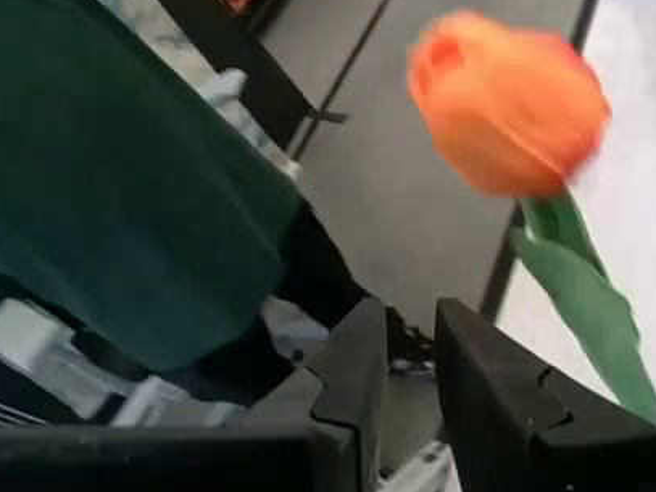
> How far into the scene is the surface at (411, 181), counting from the camera?
1.99 meters
> From this vantage point, how far off is the surface at (497, 376)?
0.07 meters
> How far off is the surface at (263, 68) from whoever took this picture?
2.46 meters
> Depth estimate for the surface at (334, 221), please.
2.11 meters
